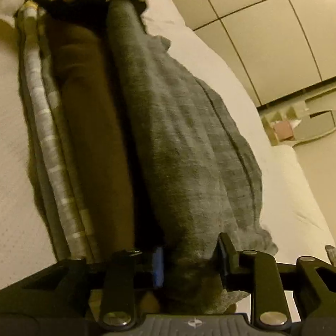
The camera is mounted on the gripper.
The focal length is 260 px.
the surface at column 321, row 94 or the surface at column 125, row 116 nearer to camera
The surface at column 125, row 116, it seems.
What's the camera depth reading for the surface at column 332, row 29?
178.0 cm from the camera.
What's the distance to the surface at column 46, row 218 from the camera position?
Maybe 13.3 cm.
Relative to the camera, is the surface at column 311, row 156 nearer than the surface at column 47, row 284?
No.
Please estimate how far the surface at column 321, row 94 lies from the surface at column 311, row 156.
About 104.3 cm.
